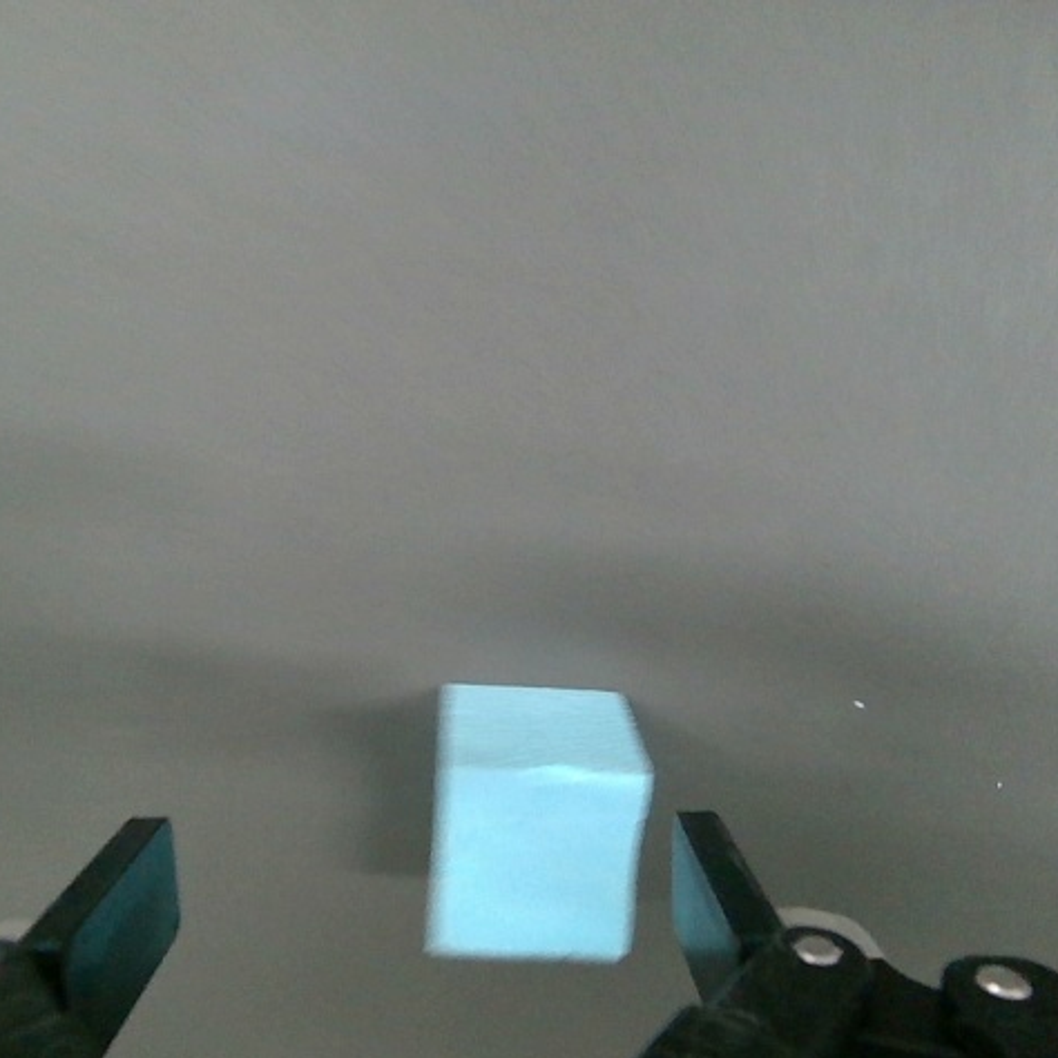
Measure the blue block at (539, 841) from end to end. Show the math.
True span ≈ 8.3 cm
Edge pixels: (533, 959), (549, 687)
Apparent span = √((549 − 533)² + (959 − 687)²) = 272 px
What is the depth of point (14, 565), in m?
0.280
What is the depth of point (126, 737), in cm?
29.6
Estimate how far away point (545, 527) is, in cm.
27.9
